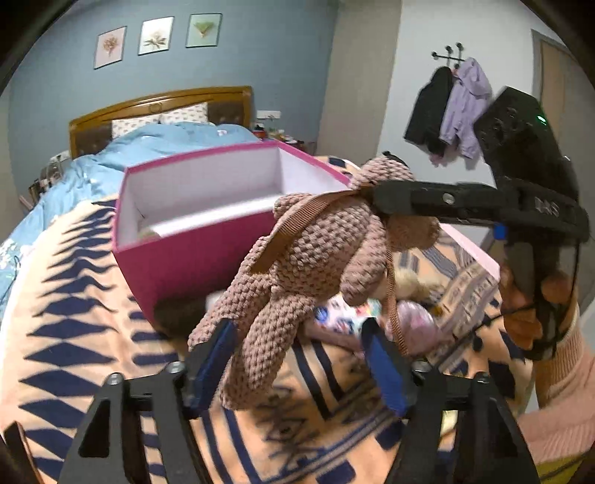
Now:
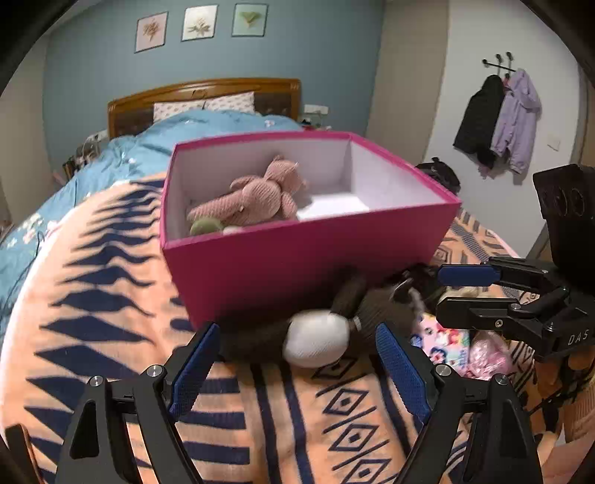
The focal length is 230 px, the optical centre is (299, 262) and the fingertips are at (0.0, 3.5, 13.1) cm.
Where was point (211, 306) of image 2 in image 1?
[155, 296]
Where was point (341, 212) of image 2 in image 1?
[261, 209]
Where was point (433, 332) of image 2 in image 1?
[340, 306]
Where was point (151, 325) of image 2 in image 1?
[114, 318]
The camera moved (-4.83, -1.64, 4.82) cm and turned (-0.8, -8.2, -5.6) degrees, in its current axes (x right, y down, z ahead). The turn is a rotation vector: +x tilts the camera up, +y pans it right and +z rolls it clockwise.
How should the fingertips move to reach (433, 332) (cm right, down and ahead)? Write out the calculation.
In image 1: (340, 306)
Lens distortion: too large to triangulate
Depth by eye ≈ 17.6 cm
Right of the camera ≈ 12.2 cm
Down from the camera ≈ 6.3 cm
From the fingertips = (right, down, depth) - fingertips = (12.2, 6.3, 17.6) - (0.0, 3.5, 13.1) = (12.2, 2.8, 4.5) cm
Between the fingers? no
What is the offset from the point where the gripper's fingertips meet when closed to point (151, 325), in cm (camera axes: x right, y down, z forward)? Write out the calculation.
In image 1: (114, 318)
Lens distortion: noticeable, but triangulation still works here
With the camera's turn undone = (114, 318) rotated by (0.8, 8.2, 5.6) degrees = (159, 294)
Disparity in y = 294 - 325 = -31 px
Pixels from centre = 294 - 262 = 32 px
Depth = (focal length × move down - pixels from centre × move ahead) / disparity = (230 × (-1.64) - 32 × 4.82) / (-31) = (-377.2 - 154.24) / (-31) = -531.44 / (-31) = 17.1 cm
Right of the camera ≈ -13.4 cm
Down from the camera ≈ 5.7 cm
From the fingertips = (right, down, depth) - fingertips = (-13.4, 5.7, 17.1) - (0.0, 3.5, 13.1) = (-13.4, 2.2, 4.0) cm
Between the fingers? no
